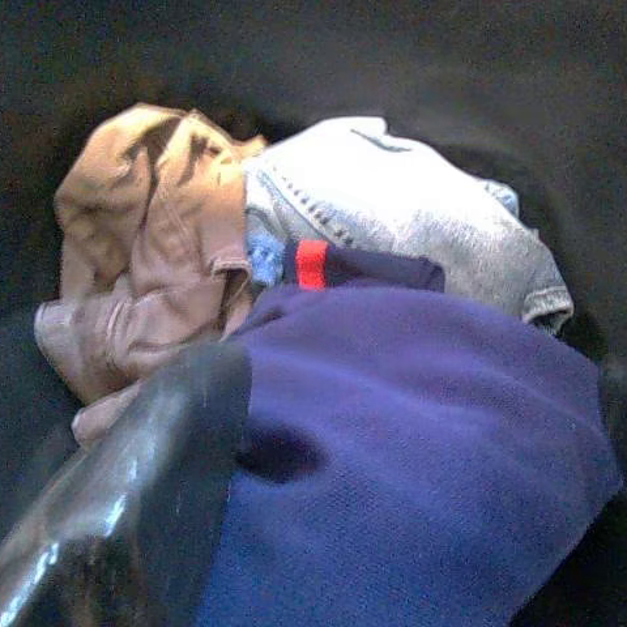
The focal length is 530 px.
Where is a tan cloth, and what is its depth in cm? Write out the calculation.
Location: (149, 203)
Edges: (61, 265), (248, 295)
Size in the image = √((248 - 61)² + (295 - 265)²) = 189 px
Actual size ≈ 8.2 cm
Distance from the camera = focal length × actual size / size in the image = 530 × 8.2 / 189 = 23.0 cm
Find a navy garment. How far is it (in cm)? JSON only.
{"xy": [427, 464], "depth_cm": 10.0}
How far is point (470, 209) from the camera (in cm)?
27.0
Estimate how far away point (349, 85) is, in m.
0.268
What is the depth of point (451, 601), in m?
0.089
